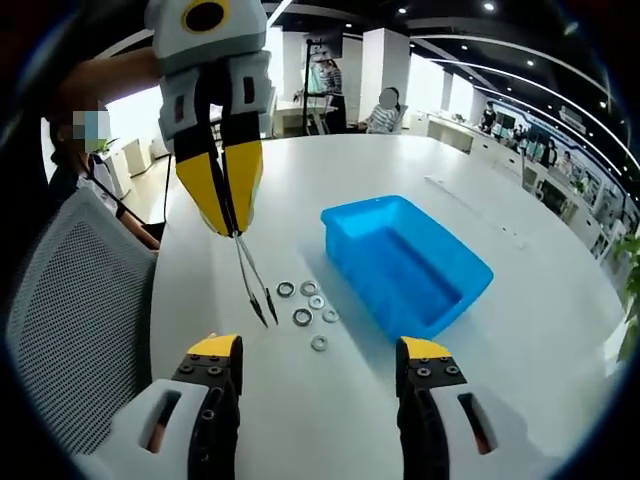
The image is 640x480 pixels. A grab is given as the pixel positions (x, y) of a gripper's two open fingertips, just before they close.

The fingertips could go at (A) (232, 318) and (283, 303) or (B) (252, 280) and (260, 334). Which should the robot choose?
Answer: A

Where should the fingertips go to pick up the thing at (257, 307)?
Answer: [[241, 310], [272, 305]]

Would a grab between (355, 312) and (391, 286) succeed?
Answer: Yes

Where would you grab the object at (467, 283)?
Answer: [[428, 306], [461, 342]]

